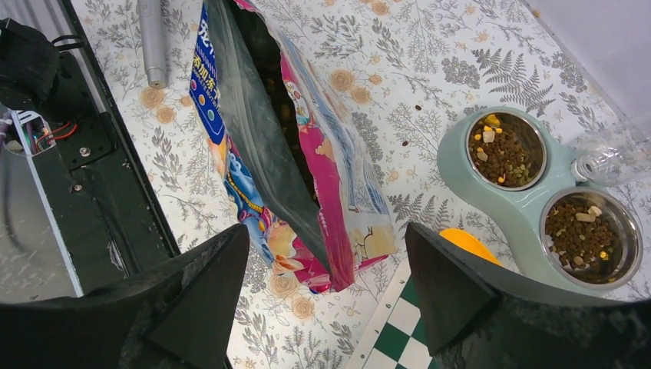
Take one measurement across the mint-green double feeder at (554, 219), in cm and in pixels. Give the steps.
Actual span ≈ 28.6 cm
Opposite edges: (465, 118), (615, 288)
Span in the image = √((615 − 465)² + (288 − 118)²) = 227 px
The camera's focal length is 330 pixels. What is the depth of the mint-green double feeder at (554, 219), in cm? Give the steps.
Distance = focal length × actual span ÷ span in the image = 330 × 28.6 ÷ 227 = 41.6 cm
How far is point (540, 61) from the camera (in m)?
0.561
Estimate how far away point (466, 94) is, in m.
0.540
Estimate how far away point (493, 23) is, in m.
0.579
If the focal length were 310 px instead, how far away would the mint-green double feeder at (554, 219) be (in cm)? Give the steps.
Distance = focal length × actual span ÷ span in the image = 310 × 28.6 ÷ 227 = 39.1 cm
